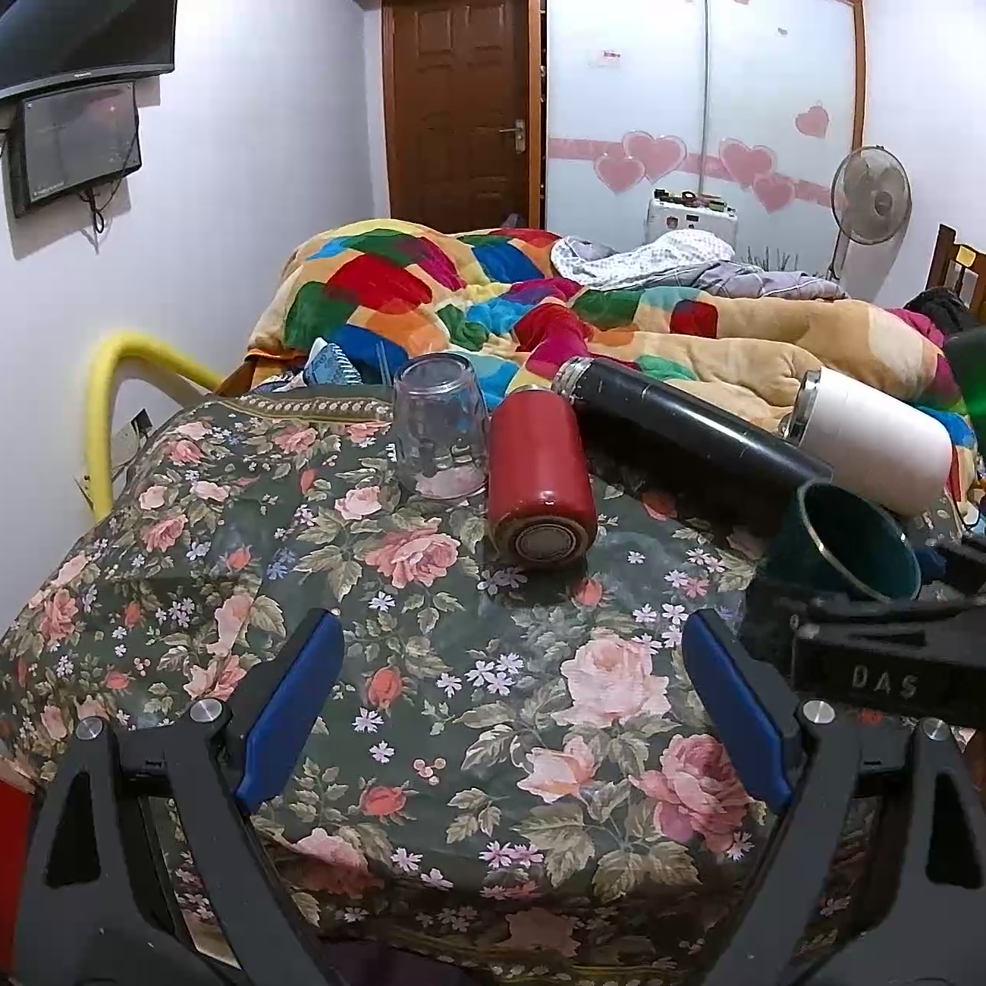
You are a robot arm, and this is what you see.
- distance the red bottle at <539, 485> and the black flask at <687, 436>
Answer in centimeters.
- 11.1 centimeters
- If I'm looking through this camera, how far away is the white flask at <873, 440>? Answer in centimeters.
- 26.8 centimeters
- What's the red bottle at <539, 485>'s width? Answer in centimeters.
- 5.9 centimeters
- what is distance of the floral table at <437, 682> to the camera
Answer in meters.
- 0.230 meters
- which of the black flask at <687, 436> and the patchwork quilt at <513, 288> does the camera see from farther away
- the patchwork quilt
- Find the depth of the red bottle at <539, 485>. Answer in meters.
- 0.252 meters
